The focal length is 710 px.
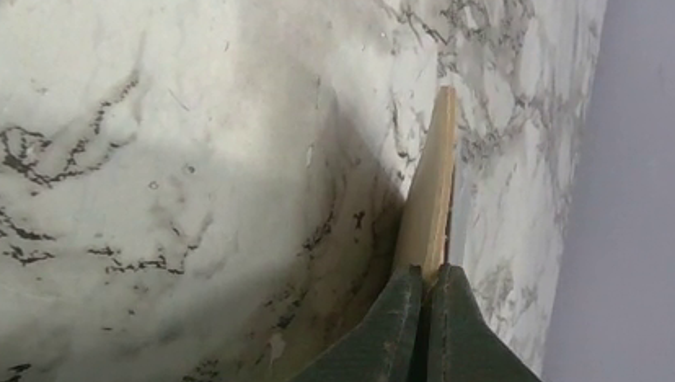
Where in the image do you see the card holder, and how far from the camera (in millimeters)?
(429, 190), 155 millimeters

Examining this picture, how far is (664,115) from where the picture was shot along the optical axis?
29.37 inches

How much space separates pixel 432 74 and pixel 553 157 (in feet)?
1.103

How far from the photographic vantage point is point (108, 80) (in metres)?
0.104

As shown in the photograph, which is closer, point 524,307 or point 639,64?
point 524,307

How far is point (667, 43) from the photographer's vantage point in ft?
2.493

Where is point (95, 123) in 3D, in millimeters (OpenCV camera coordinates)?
(-32, -9, 104)

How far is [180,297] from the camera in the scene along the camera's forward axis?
0.420 feet

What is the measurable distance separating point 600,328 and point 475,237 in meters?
0.478

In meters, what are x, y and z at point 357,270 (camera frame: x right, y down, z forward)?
(0.006, 0.022, 0.201)

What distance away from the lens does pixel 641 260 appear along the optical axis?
72.8 centimetres

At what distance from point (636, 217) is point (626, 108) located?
0.128m

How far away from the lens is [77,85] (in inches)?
3.92

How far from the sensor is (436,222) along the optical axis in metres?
0.143

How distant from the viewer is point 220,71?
12.7 centimetres

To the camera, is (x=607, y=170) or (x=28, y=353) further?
(x=607, y=170)

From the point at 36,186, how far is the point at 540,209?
46.4 centimetres

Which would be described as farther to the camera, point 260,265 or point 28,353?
point 260,265
